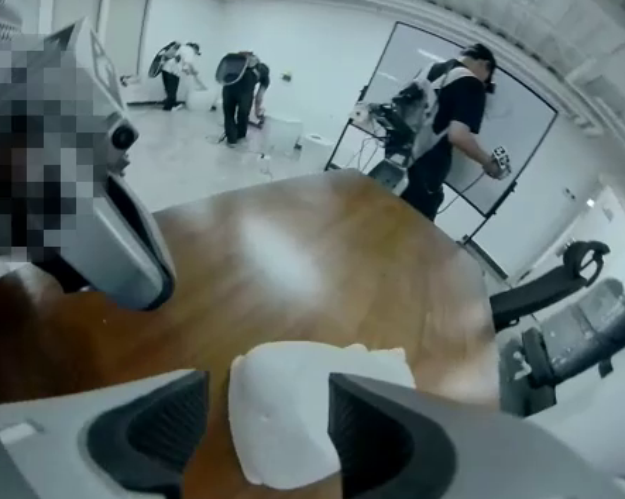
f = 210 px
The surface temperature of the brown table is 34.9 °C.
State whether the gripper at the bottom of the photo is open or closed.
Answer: It is open.
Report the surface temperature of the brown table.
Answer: The surface temperature of the brown table is 34.9 °C.
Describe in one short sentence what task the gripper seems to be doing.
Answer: The gripper seems to be reaching for a soft-looking white item on the table.
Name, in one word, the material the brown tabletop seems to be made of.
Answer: Wood
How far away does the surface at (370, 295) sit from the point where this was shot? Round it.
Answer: 30 cm.
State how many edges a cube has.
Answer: A cube has 12 edges.
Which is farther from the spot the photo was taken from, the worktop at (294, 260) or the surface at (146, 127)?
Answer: The surface at (146, 127).
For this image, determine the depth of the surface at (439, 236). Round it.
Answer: 68 cm.
